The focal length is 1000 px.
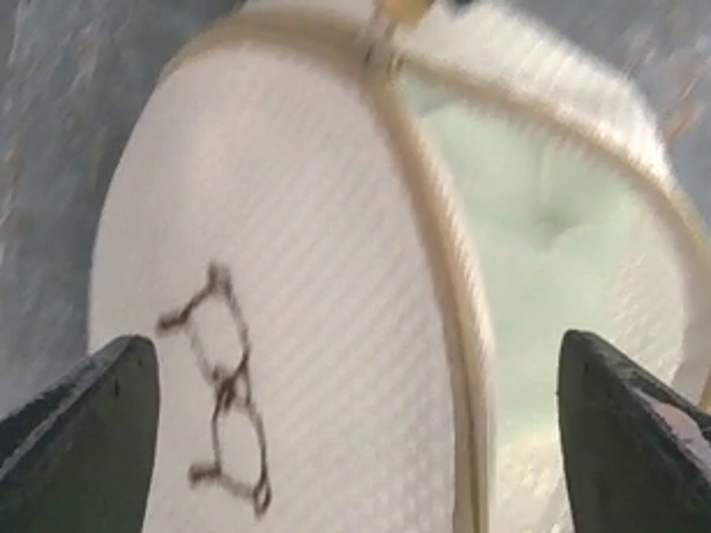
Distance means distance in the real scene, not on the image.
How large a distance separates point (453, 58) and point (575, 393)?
0.070m

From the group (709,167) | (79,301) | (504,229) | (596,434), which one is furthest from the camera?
(709,167)

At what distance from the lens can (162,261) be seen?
223 mm

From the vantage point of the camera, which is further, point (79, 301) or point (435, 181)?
point (79, 301)

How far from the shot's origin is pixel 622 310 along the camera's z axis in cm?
20.4

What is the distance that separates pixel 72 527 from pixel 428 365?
0.077m

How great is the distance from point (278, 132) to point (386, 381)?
0.053m

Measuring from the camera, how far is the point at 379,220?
0.572 ft

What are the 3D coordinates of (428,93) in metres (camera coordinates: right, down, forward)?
(0.013, -0.031, 0.178)

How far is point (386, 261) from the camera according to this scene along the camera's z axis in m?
0.173

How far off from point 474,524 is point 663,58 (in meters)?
0.224

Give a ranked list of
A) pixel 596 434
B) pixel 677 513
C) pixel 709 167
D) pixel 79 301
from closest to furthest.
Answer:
pixel 677 513
pixel 596 434
pixel 79 301
pixel 709 167

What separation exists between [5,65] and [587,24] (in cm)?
19.3

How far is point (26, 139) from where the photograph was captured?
31.8cm

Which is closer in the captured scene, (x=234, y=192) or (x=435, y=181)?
(x=435, y=181)

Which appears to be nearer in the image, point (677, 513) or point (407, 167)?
point (677, 513)

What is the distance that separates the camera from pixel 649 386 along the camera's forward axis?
118mm

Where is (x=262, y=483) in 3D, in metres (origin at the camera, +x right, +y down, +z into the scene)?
(-0.019, 0.044, 0.205)

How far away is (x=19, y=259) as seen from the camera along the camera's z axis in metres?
0.316

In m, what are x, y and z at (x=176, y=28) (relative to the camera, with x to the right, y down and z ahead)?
(-0.058, -0.078, 0.324)

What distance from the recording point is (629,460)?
107 mm

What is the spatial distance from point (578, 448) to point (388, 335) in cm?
5.0

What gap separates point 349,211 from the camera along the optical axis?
0.587 feet
